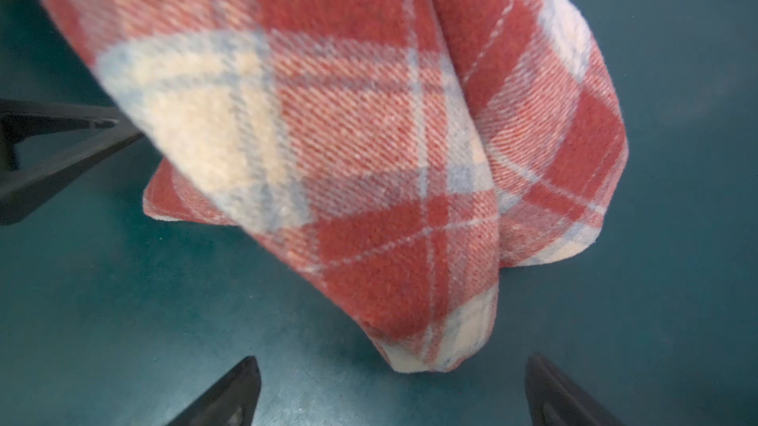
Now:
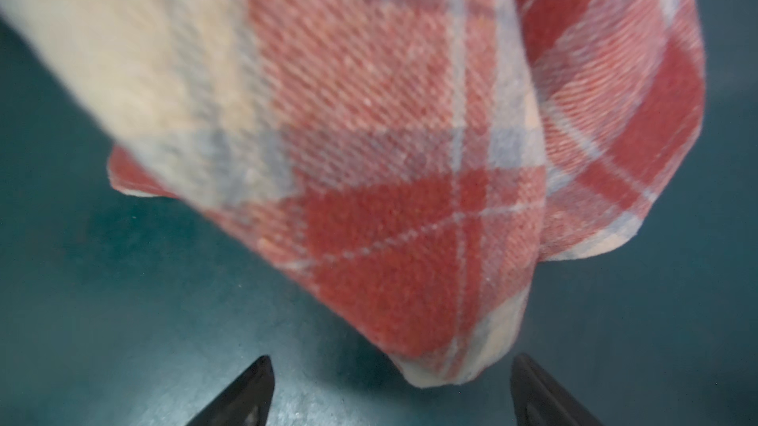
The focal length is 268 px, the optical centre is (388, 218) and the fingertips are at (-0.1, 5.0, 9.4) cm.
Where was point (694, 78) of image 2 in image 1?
[610, 116]
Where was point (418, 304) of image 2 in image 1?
[397, 296]
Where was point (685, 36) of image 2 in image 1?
[596, 87]
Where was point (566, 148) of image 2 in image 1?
[508, 176]
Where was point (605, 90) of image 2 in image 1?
[529, 134]
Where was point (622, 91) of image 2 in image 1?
[544, 133]
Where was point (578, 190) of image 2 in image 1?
[527, 206]
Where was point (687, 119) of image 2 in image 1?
[611, 146]
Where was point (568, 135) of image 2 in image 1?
[507, 167]
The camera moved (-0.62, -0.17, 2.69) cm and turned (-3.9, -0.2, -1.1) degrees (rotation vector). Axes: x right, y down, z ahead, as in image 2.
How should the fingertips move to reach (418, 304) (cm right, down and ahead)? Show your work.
In image 1: (397, 296)
Lens distortion: small
Without the rotation = (397, 296) rotated by (3.9, 0.2, 1.1) degrees = (396, 277)
Parallax in y = 277 - 304 = -27 px
Pixels from centre = 277 - 218 = 59 px
Depth = (focal length · move down - pixels from centre · move ahead) / parallax = (268 · (-0.17) - 59 · 2.69) / (-27) = (-45.56 - 158.71) / (-27) = -204.27 / (-27) = 7.6 cm
Right of the camera = (x - centre x) · depth / focal length = (418 - 388) · 7.6 / 268 = 0.9 cm
Down from the camera = (y - centre y) · depth / focal length = (304 - 218) · 7.6 / 268 = 2.4 cm
From the fingertips = (right, down, depth) - fingertips = (0.9, 2.4, 7.6) - (-0.1, 5.0, 9.4) = (1.0, -2.6, -1.8) cm
Between the fingers? no
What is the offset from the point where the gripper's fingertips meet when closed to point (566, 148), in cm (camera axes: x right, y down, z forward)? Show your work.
In image 1: (508, 176)
Lens distortion: small
Without the rotation = (508, 176) rotated by (3.9, 0.2, 1.1) degrees = (512, 159)
Parallax in x = 512 - 566 = -54 px
Pixels from centre = 512 - 388 = 124 px
Depth = (focal length · move right - pixels from centre · move ahead) / parallax = (268 · (-0.62) - 124 · 2.69) / (-54) = (-166.16 - 333.56) / (-54) = -499.72 / (-54) = 9.3 cm
Right of the camera = (x - centre x) · depth / focal length = (566 - 388) · 9.3 / 268 = 6.2 cm
Down from the camera = (y - centre y) · depth / focal length = (148 - 218) · 9.3 / 268 = -2.4 cm
From the fingertips = (right, down, depth) - fingertips = (6.2, -2.4, 9.3) - (-0.1, 5.0, 9.4) = (6.3, -7.4, -0.1) cm
Between the fingers? no
